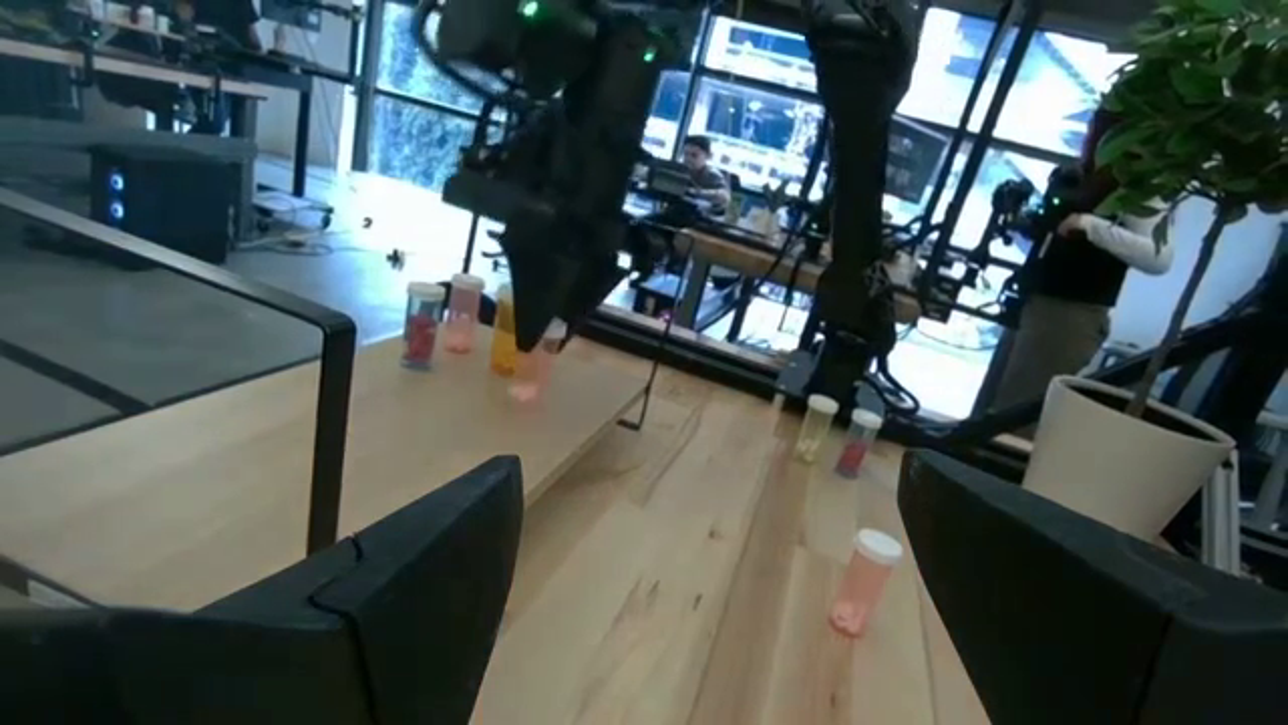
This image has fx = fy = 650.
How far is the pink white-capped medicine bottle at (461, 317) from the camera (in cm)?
54.9
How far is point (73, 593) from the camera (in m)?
0.237
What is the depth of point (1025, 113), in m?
3.232
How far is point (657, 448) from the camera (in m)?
0.568
